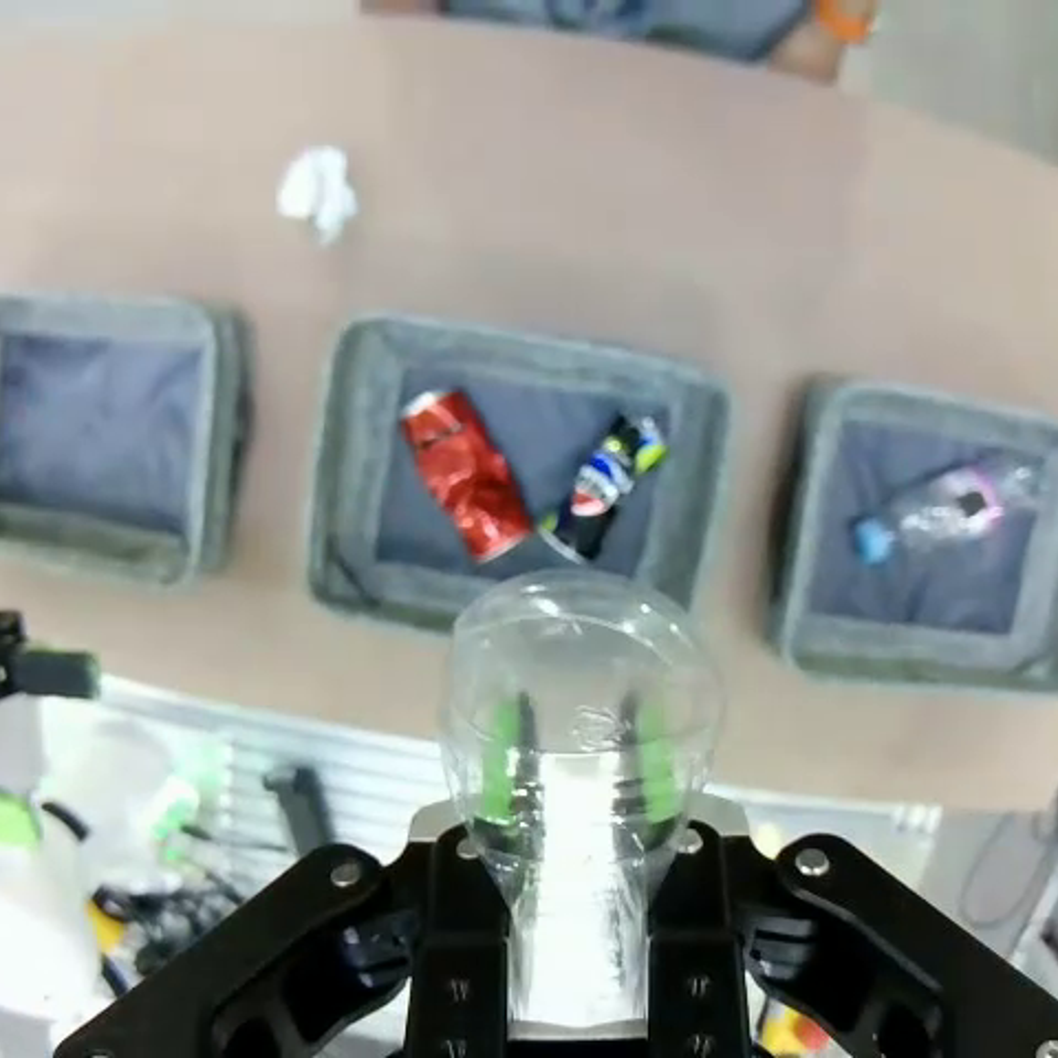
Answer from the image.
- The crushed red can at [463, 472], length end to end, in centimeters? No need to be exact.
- Estimated 13 centimeters.
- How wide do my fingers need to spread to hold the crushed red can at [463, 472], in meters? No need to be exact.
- Probably around 0.06 meters.
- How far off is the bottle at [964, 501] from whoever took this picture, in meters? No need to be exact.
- Somewhere near 0.56 meters.
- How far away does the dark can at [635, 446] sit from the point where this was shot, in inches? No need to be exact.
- It's roughly 22 inches from the lens.
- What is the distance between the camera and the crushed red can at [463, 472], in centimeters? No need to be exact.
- I'd say 58 centimeters.
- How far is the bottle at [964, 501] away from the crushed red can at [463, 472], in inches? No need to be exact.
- Somewhere around 15 inches.
